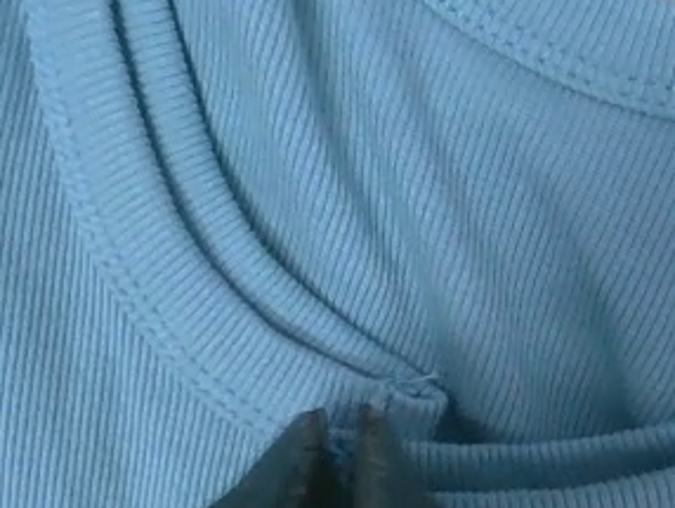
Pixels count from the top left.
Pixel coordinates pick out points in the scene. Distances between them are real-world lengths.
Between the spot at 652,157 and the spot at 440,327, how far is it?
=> 4.4cm
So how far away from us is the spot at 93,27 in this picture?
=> 15.6cm
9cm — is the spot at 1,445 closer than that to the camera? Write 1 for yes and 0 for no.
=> 0
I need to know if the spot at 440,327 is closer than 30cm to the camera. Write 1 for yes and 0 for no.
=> 1
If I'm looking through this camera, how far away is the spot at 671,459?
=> 15.1cm
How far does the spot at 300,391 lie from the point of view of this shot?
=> 15.8cm
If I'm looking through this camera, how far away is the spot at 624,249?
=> 15.1cm
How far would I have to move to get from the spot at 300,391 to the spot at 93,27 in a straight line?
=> 6.9cm
